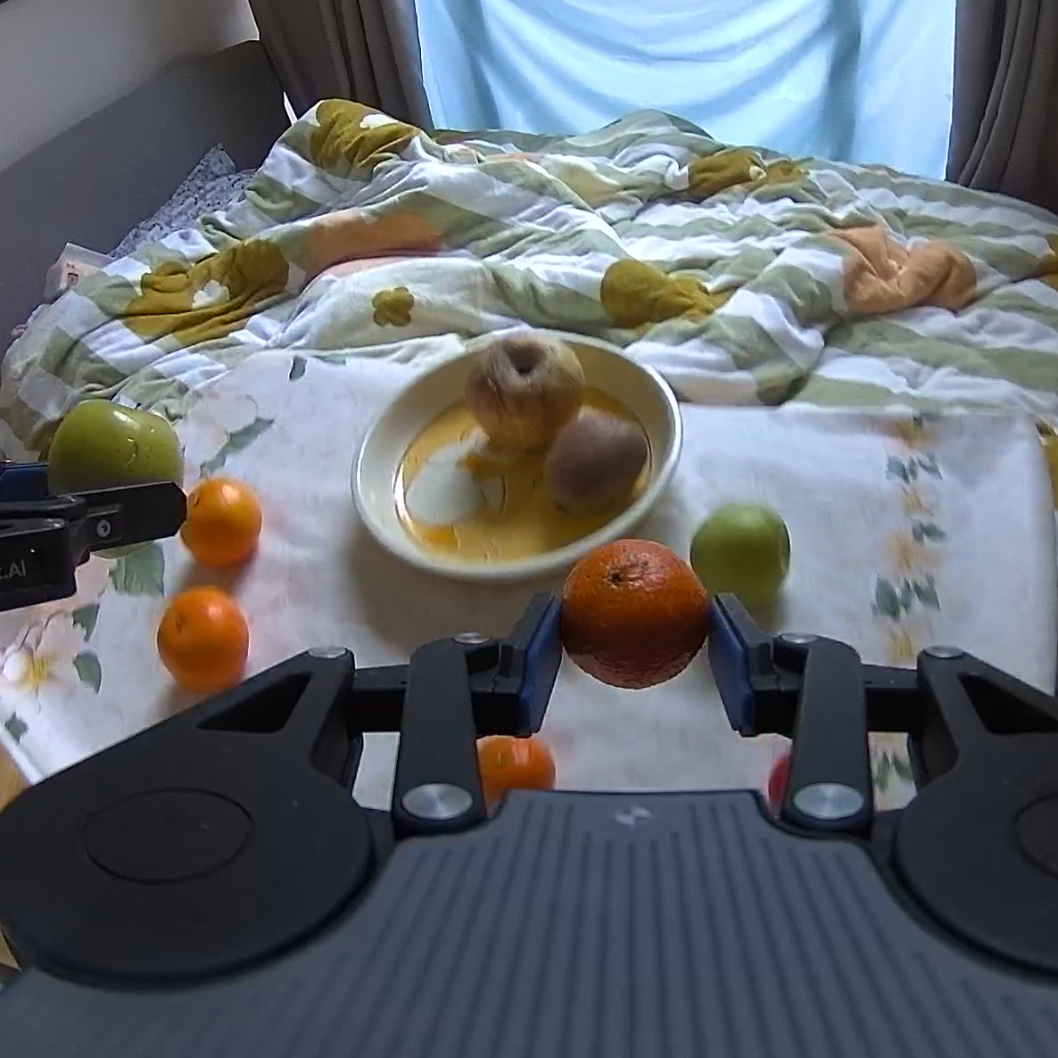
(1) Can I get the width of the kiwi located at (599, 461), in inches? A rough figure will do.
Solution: 2 in
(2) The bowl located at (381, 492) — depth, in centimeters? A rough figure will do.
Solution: 37 cm
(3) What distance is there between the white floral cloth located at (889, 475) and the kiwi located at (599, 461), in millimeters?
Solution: 172 mm
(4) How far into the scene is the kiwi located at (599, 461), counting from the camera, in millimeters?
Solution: 346 mm
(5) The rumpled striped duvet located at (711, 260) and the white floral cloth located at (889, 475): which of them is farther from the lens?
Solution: the rumpled striped duvet
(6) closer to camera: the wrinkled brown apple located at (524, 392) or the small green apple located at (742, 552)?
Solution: the small green apple
